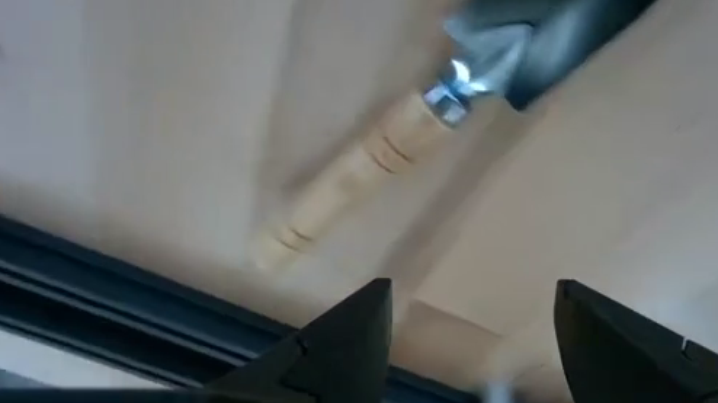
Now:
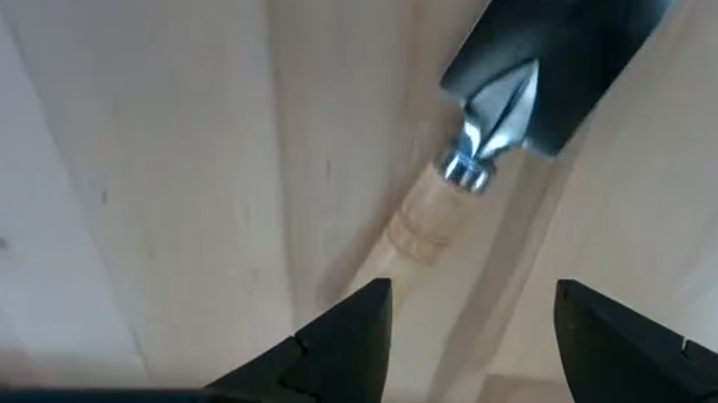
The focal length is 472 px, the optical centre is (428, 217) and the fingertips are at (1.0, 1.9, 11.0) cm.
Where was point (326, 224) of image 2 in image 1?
[308, 121]
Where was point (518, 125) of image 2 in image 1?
[497, 78]
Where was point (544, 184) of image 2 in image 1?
[508, 133]
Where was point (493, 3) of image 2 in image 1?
out of view
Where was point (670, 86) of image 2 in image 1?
[626, 83]
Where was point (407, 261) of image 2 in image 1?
[375, 167]
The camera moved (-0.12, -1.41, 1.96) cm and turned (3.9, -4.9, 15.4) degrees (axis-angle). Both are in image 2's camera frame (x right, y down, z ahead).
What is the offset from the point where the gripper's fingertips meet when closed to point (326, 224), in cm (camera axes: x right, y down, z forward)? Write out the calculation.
In image 1: (308, 121)
Lens distortion: small
Without the rotation = (308, 121) rotated by (-3.9, 4.9, -15.4) degrees = (334, 184)
Parallax in y = 184 - 224 = -40 px
Pixels from centre = 184 - 217 = -33 px
Depth = (focal length × move down - pixels from centre × move ahead) / parallax = (472 × (-1.41) - (-33) × 1.96) / (-40) = (-665.52 - (-64.68)) / (-40) = -600.84 / (-40) = 15.0 cm
Right of the camera = (x - centre x) × depth / focal length = (326 - 428) × 15.0 / 472 = -3.2 cm
Down from the camera = (y - centre y) × depth / focal length = (224 - 217) × 15.0 / 472 = 0.2 cm
From the fingertips = (right, down, depth) - fingertips = (-3.2, 0.2, 15.0) - (1.0, 1.9, 11.0) = (-4.2, -1.7, 4.0) cm
If I closed now, would that point be between the fingertips? no
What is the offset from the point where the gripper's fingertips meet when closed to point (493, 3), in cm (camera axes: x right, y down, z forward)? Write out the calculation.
In image 1: out of view, so can't triangulate
Estimated depth ≈ 9.9 cm
Right of the camera = (x - centre x) × depth / focal length = (493 - 428) × 9.9 / 472 = 1.4 cm
Down from the camera = (y - centre y) × depth / focal length = (3 - 217) × 9.9 / 472 = -4.5 cm
From the fingertips = (right, down, depth) - fingertips = (1.4, -4.5, 9.9) - (1.0, 1.9, 11.0) = (0.4, -6.4, -1.1) cm
If I closed now, would that point be between the fingertips? no
